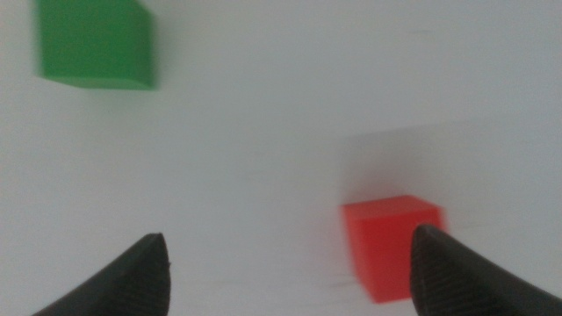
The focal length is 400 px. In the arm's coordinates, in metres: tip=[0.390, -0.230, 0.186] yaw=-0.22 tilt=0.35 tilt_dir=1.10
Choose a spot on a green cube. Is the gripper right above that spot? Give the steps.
Green cube: at (94, 47)
Where the gripper would land: (268, 198)
Error right in the image ≈ -0.093 m
Error up in the image ≈ 0.092 m
Image right, in the arm's axes = (cos(yaw), sin(yaw)) = (cos(-0.22), sin(-0.22)) = (0.976, -0.218)
Image up, in the arm's axes = (-sin(yaw), cos(yaw)) = (0.218, 0.976)
Move = error right * image right + error up * image up = -0.093 * (0.976, -0.218) + 0.092 * (0.218, 0.976) = (-0.071, 0.110) m
New position = tip + move = (0.390, -0.230) + (-0.071, 0.110) = (0.319, -0.120) m
Length of the move = sqrt((-0.071)^2 + 0.110^2) = 0.131 m
Lined up (within 0.02 m)? 0.131 >= 0.02, so no
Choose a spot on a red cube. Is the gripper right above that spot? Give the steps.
Red cube: at (383, 220)
Where the gripper would land: (268, 198)
Error right in the image ≈ 0.059 m
Error up in the image ≈ -0.007 m
Image right, in the arm's axes = (cos(yaw), sin(yaw)) = (cos(-0.22), sin(-0.22)) = (0.976, -0.218)
Image up, in the arm's axes = (-sin(yaw), cos(yaw)) = (0.218, 0.976)
Move = error right * image right + error up * image up = 0.059 * (0.976, -0.218) + (-0.007) * (0.218, 0.976) = (0.056, -0.020) m
New position = tip + move = (0.390, -0.230) + (0.056, -0.020) = (0.446, -0.250) m
Length of the move = sqrt(0.056^2 + (-0.020)^2) = 0.059 m
Lined up (within 0.02 m)? 0.059 >= 0.02, so no
